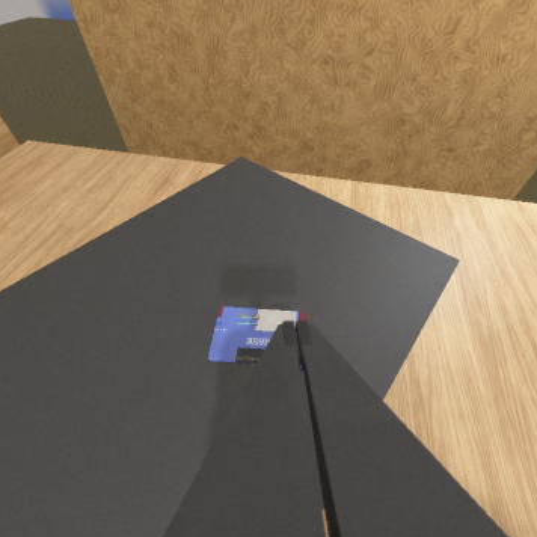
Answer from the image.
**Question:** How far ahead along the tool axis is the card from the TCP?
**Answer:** Approx. 10 cm.

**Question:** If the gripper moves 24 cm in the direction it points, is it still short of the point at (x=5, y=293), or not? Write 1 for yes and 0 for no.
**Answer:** 0

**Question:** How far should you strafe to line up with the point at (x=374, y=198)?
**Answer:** 13 cm right.

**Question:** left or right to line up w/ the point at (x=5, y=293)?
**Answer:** Left.

